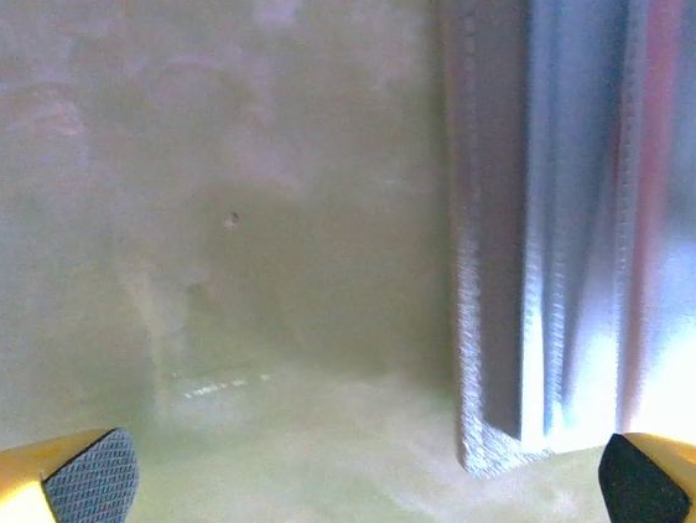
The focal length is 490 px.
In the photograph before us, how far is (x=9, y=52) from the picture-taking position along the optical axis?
77mm

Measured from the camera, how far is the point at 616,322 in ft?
0.294

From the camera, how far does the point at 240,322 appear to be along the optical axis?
9.4 cm

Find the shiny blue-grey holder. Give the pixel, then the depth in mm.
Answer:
[549, 274], 87 mm

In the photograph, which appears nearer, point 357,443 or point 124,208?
point 124,208

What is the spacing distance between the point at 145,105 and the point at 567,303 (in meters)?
0.081

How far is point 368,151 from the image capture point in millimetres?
87

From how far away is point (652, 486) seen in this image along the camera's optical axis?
0.076m

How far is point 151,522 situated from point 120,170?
76 millimetres

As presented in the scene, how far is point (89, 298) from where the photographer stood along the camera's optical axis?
0.294 feet

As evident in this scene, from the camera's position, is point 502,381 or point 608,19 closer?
point 608,19

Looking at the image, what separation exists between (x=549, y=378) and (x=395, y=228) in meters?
0.042

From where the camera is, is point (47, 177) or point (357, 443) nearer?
point (47, 177)

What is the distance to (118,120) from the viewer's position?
8.1cm

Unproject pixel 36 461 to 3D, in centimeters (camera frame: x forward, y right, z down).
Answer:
(7.6, -4.9, 3.1)

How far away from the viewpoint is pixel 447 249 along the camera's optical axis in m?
0.094

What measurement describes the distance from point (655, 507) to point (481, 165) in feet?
0.209

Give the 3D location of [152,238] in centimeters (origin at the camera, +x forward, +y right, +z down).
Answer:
(8.8, -3.5, -0.4)
